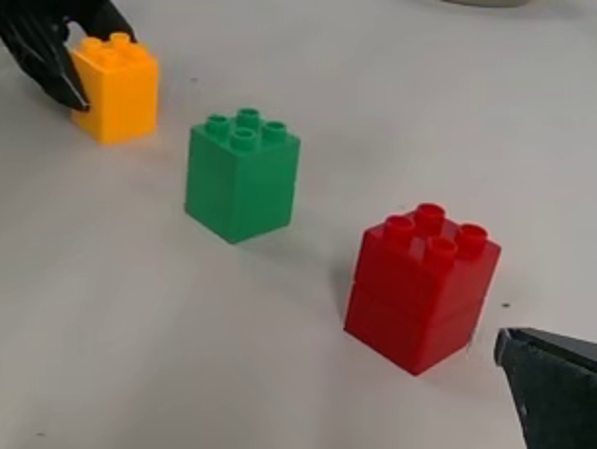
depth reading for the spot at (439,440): 226mm
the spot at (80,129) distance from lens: 386mm
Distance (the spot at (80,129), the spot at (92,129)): 13mm
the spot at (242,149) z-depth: 296mm
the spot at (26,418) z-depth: 208mm
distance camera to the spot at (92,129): 377mm
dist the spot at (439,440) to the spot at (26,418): 120mm
